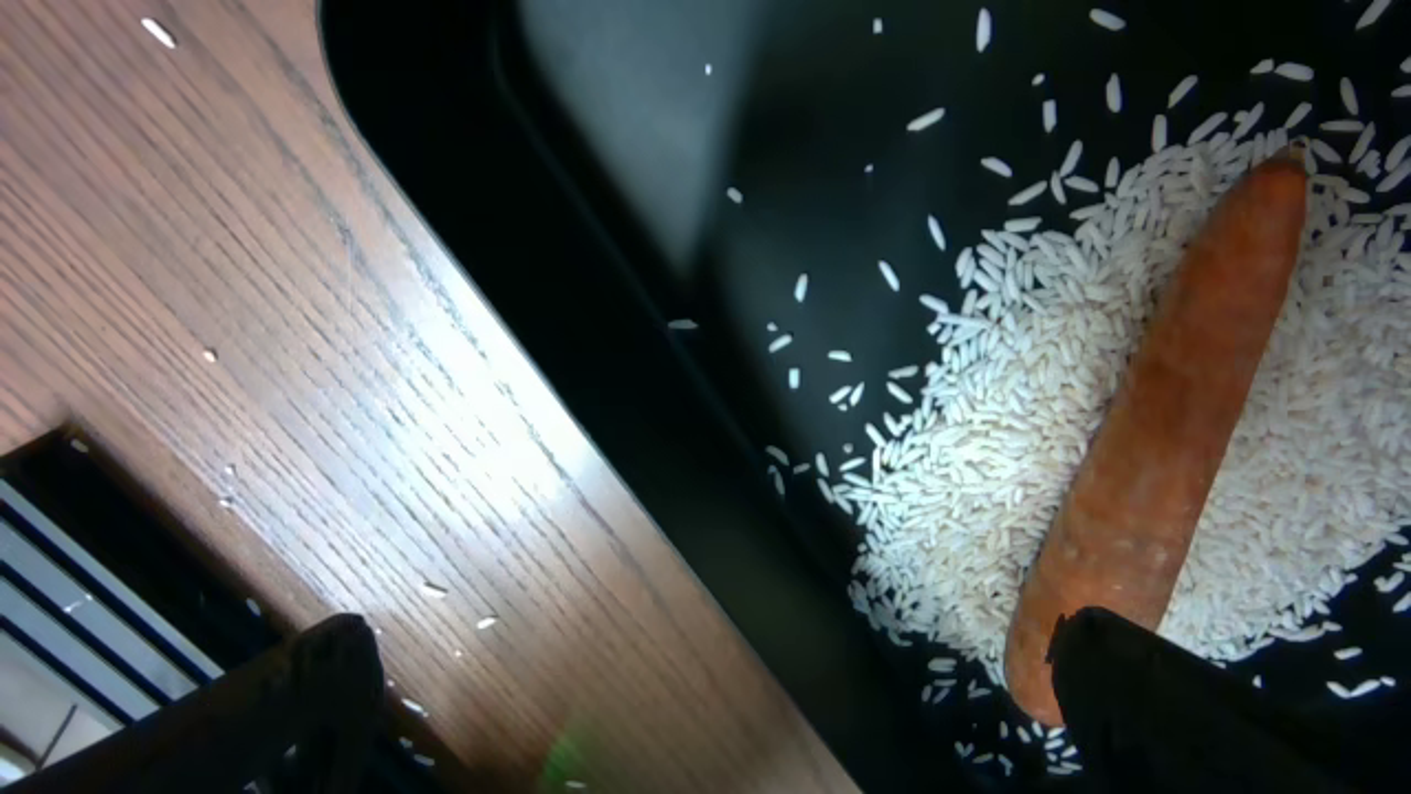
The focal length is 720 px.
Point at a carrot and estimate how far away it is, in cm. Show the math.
Location: (1129, 514)
Endpoints: (1036, 718), (1300, 162)
Size in the image = √((1300 - 1036)² + (718 - 162)²) = 615 px
Real size ≈ 12.8 cm
Distance = focal length × real size / size in the image = 720 × 12.8 / 615 = 15.0 cm
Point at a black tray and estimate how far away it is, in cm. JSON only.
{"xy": [556, 131], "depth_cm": 14.5}
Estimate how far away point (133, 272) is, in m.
0.173
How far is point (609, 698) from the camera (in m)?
0.219
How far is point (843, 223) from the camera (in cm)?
14.6
